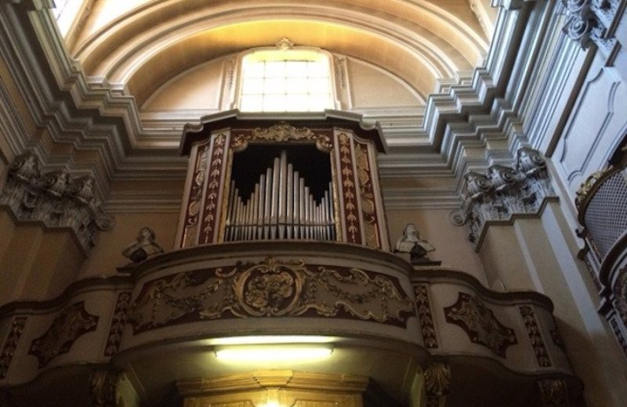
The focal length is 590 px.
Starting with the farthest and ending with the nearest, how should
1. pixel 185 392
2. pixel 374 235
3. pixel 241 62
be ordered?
pixel 241 62, pixel 374 235, pixel 185 392

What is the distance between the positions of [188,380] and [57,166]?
14.4 feet

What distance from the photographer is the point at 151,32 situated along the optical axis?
11016mm

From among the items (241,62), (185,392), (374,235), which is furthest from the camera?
(241,62)

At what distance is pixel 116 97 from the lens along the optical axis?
9312mm

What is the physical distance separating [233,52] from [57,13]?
3.24m

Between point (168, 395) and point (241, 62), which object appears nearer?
point (168, 395)

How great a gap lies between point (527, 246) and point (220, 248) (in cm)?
396

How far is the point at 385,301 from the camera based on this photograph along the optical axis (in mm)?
5406

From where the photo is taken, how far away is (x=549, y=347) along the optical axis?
5664 millimetres

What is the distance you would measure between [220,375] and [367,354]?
1.38 metres

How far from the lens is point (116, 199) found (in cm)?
896

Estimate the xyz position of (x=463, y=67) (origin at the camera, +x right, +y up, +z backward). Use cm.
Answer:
(263, 238, -1041)

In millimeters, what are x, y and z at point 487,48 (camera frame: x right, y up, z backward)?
(2964, 2644, -10086)

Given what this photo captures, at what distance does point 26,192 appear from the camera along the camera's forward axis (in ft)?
25.3

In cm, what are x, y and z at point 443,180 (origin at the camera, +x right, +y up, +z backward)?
(202, 36, -920)

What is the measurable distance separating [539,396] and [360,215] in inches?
101

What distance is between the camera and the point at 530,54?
788 cm

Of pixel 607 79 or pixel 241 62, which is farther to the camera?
pixel 241 62

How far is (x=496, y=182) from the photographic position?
26.6 ft

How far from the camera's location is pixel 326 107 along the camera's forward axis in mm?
10414

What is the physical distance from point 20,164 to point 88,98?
179 cm

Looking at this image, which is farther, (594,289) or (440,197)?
(440,197)
